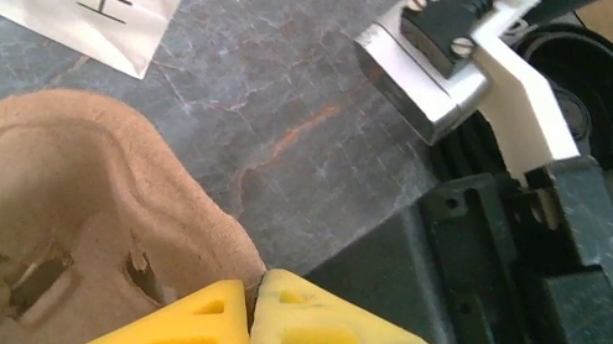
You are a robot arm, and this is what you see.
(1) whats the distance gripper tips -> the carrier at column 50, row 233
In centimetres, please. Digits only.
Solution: 7.5
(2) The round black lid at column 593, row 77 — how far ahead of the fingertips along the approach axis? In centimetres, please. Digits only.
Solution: 18.1
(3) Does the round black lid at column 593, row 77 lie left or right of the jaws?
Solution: right
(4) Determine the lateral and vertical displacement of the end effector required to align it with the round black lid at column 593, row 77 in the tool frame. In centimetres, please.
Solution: right by 18.2; down by 2.1
